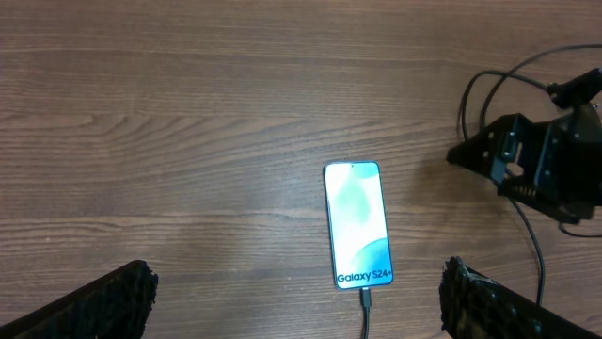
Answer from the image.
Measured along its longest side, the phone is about 15.7 cm.
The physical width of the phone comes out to 7.5 cm.
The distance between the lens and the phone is 38.0 cm.
